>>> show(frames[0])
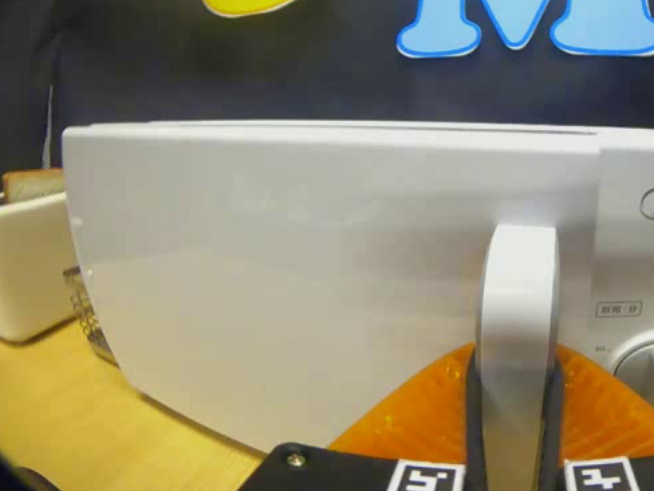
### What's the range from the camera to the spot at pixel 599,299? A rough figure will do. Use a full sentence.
The z-distance from the camera to the spot at pixel 599,299 is 142 mm.

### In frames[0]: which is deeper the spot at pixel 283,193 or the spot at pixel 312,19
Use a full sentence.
Of the spot at pixel 283,193 and the spot at pixel 312,19, the camera is farther from the spot at pixel 312,19.

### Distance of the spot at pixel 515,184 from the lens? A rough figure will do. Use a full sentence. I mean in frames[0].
Along the camera's viewing axis, the spot at pixel 515,184 is 127 mm out.

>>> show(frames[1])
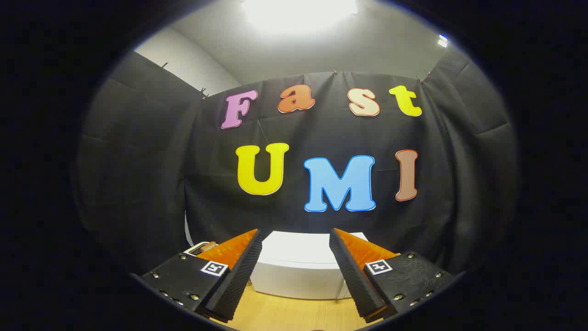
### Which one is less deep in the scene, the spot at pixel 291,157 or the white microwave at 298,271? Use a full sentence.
Depth-wise, of the spot at pixel 291,157 and the white microwave at 298,271, the nearer is the white microwave at 298,271.

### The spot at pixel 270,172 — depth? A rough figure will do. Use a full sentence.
The spot at pixel 270,172 has a depth from the camera of 737 mm.

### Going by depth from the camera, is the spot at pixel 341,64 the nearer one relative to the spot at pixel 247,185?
no

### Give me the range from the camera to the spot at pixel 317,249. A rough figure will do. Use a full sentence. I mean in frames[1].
The distance between the lens and the spot at pixel 317,249 is 443 mm.

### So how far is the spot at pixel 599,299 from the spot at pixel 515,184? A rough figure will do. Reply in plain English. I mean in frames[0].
Straight-line distance, the spot at pixel 599,299 to the spot at pixel 515,184: 65 mm.

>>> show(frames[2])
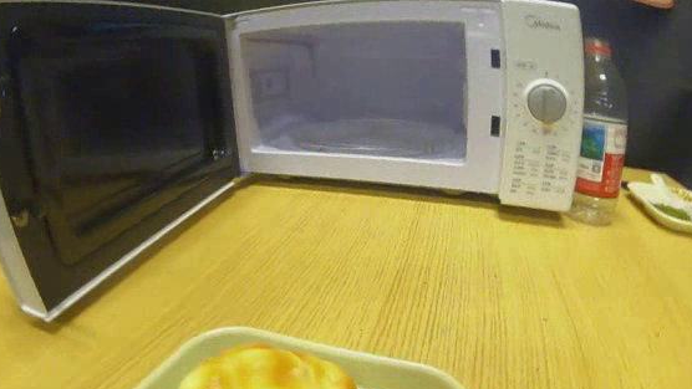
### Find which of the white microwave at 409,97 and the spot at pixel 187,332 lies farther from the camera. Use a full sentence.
Of the white microwave at 409,97 and the spot at pixel 187,332, the one sitting further away is the white microwave at 409,97.

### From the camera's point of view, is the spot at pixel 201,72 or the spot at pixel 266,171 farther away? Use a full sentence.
As for the spot at pixel 266,171 and the spot at pixel 201,72, the farther away is the spot at pixel 266,171.

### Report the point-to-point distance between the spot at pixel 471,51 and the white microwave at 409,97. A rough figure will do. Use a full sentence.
The distance separating the spot at pixel 471,51 and the white microwave at 409,97 is roughly 98 mm.

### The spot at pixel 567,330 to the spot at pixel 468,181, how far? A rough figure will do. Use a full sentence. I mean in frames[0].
The real-world distance between the spot at pixel 567,330 and the spot at pixel 468,181 is approximately 73 mm.

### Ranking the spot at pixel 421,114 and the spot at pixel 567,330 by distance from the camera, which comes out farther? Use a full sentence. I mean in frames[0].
Between the spot at pixel 421,114 and the spot at pixel 567,330, the one lying at greater depth is the spot at pixel 421,114.

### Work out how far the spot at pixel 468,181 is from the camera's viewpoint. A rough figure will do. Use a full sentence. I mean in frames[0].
In camera coordinates, the spot at pixel 468,181 has a depth of 133 mm.

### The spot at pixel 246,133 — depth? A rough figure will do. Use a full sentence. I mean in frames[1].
Measured from the camera, the spot at pixel 246,133 is 810 mm away.

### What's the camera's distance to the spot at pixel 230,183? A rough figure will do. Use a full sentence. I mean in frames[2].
The camera depth at the spot at pixel 230,183 is 478 mm.

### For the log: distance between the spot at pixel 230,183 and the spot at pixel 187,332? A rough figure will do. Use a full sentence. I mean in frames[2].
The direct distance between the spot at pixel 230,183 and the spot at pixel 187,332 works out to 277 mm.

